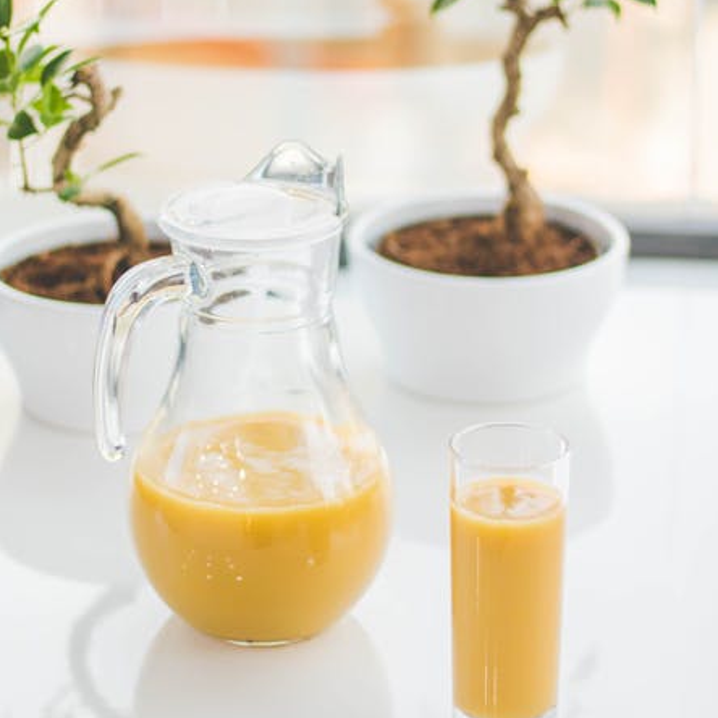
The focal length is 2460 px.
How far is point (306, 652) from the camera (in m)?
1.175
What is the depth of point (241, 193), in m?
1.155
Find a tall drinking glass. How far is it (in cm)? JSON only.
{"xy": [506, 589], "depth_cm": 108.6}
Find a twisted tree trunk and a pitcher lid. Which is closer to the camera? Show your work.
Twisted tree trunk: pixel (516, 175), depth ≈ 145.7 cm
Pitcher lid: pixel (251, 214), depth ≈ 113.8 cm
Compare the depths: 113.8 < 145.7
Closer: pitcher lid
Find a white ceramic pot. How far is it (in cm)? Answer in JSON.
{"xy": [485, 309], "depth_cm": 138.9}
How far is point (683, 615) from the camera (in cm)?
121.0
